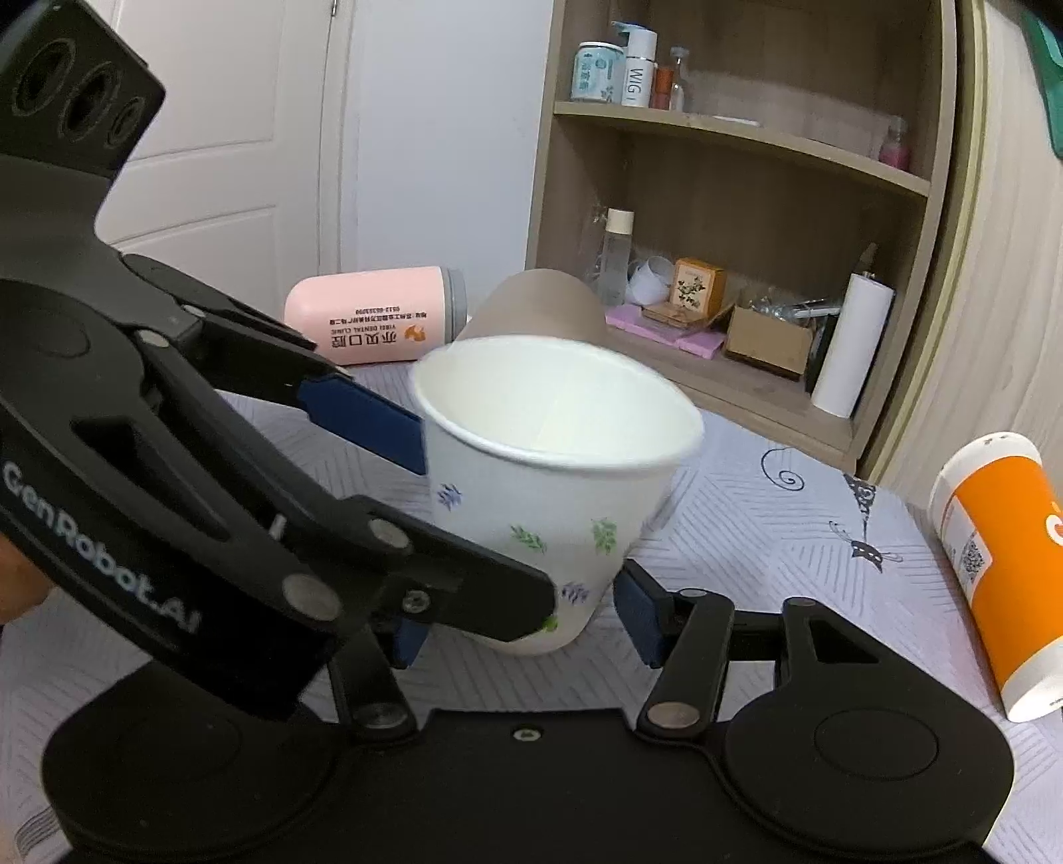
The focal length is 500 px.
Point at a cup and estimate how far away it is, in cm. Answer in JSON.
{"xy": [548, 430], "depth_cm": 13.4}
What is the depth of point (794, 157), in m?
0.439
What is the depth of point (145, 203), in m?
0.754
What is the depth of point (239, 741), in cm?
4.6
